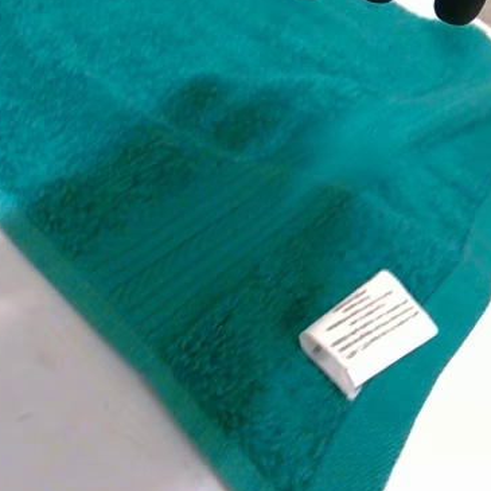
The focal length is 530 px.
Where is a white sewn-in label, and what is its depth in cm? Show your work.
Position in the image: (367, 330)
Edge pixels: (341, 302), (390, 364)
Apparent span = sqrt((390 - 341)**2 + (364 - 302)**2) = 79 px
Physical span ~ 2.3 cm
Depth = focal length * physical span / apparent span = 530 * 2.3 / 79 = 15.4 cm
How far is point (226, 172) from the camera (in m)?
0.20
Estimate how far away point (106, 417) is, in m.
0.13
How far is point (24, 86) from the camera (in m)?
0.19
